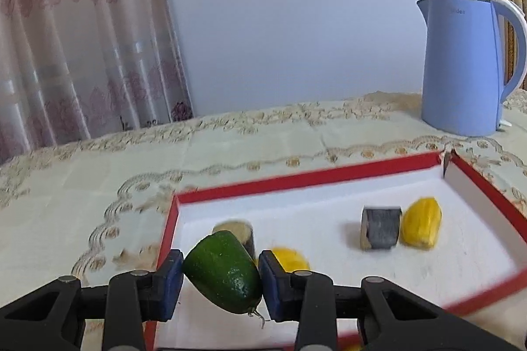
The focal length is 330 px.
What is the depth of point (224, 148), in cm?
51.7
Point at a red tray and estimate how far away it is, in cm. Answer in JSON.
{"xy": [495, 194], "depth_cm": 24.0}
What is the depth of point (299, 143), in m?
0.488
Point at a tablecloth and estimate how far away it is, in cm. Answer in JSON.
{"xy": [48, 194], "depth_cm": 47.5}
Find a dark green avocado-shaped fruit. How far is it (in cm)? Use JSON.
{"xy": [224, 273], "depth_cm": 12.9}
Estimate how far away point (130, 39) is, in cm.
115.1
